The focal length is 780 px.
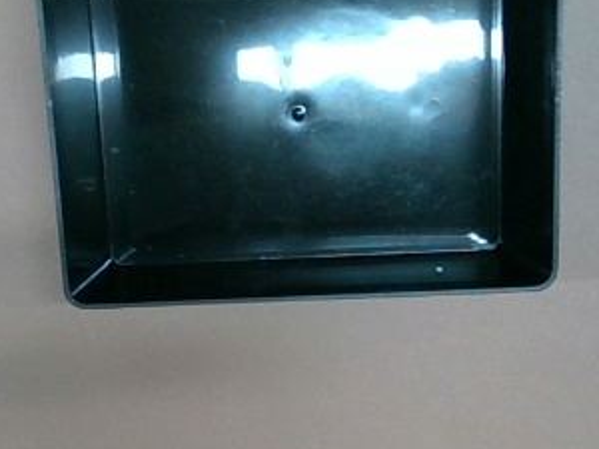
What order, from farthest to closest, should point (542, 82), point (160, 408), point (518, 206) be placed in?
1. point (160, 408)
2. point (518, 206)
3. point (542, 82)

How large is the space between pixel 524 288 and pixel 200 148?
25.6 cm

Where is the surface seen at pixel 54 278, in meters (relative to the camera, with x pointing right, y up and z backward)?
(-0.194, -0.043, -0.600)

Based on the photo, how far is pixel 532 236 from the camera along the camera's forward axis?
0.544 meters

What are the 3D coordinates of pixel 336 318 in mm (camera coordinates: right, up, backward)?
(28, -74, -608)

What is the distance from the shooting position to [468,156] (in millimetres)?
595

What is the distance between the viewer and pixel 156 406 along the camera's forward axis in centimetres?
61.4

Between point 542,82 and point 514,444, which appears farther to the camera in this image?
point 514,444

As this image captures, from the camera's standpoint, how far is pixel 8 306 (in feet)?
1.976

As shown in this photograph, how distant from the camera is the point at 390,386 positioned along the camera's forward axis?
0.614 m

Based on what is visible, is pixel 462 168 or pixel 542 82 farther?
pixel 462 168

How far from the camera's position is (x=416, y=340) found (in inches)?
24.02

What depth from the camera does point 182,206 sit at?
0.598 m

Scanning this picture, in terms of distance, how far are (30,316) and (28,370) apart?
4.5 centimetres

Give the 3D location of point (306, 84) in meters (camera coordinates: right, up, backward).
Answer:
(0.004, 0.103, -0.587)

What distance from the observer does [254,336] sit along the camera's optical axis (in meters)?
0.608

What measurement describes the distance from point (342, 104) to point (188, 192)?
0.134 meters

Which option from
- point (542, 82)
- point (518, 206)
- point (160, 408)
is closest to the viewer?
point (542, 82)

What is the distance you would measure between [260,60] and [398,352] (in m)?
0.248

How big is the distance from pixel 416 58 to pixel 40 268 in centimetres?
33.0

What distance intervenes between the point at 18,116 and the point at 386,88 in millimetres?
279

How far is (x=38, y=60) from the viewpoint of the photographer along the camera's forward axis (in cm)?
58.0
